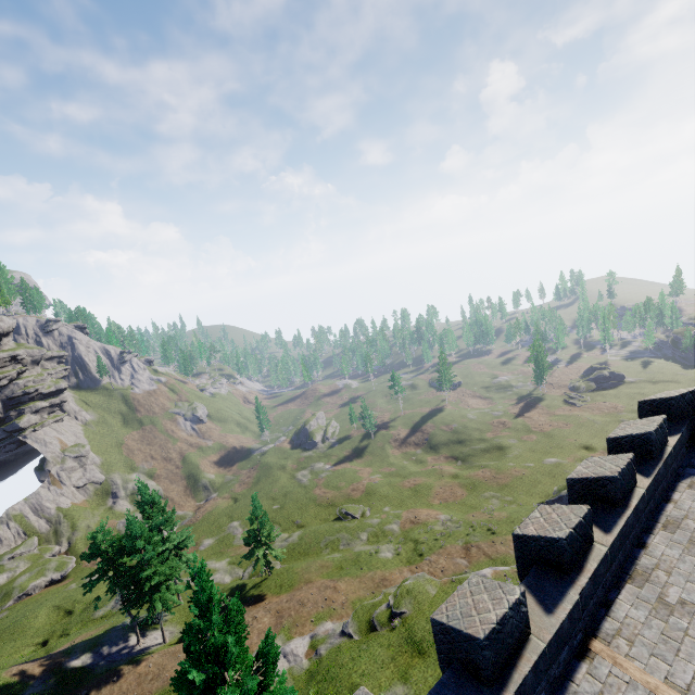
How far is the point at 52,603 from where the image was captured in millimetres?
44594

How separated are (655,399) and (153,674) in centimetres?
4009

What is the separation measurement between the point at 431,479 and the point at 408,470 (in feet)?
23.2

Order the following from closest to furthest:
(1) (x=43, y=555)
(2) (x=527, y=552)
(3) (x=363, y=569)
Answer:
(2) (x=527, y=552) → (3) (x=363, y=569) → (1) (x=43, y=555)

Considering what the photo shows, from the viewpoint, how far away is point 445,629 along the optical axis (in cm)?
632

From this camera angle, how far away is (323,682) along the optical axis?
2259cm

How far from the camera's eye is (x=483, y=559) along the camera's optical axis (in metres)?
37.0

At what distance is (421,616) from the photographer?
25.6 metres

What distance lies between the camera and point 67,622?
41.3m

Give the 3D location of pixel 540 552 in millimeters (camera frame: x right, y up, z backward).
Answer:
(4331, -4600, -7809)

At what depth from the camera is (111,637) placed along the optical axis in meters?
33.3

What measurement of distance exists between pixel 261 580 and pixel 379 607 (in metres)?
18.0

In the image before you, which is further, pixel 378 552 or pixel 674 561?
pixel 378 552

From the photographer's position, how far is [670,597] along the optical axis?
7566 mm

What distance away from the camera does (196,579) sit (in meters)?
10.8

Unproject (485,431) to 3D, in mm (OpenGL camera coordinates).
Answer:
(30256, -18391, -75938)

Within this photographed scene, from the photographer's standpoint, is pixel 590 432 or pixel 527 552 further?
pixel 590 432

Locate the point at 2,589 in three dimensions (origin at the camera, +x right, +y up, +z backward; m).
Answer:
(-47.28, -33.14, -47.66)

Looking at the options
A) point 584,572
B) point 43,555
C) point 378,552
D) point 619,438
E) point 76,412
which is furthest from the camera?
point 76,412

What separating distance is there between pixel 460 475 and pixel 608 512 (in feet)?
187

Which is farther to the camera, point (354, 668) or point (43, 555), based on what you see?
point (43, 555)

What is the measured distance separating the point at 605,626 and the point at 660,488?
508cm

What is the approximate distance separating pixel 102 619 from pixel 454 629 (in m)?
53.1
